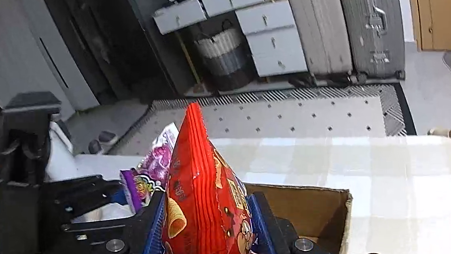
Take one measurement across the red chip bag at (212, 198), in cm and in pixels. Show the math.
True size ≈ 3.4 cm
Edge pixels: (166, 197), (245, 199)
Size in the image = sqrt((245 - 166)^2 + (199 - 197)^2) = 79 px
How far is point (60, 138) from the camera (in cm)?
99.3
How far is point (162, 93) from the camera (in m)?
2.361
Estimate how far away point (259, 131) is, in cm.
149.8
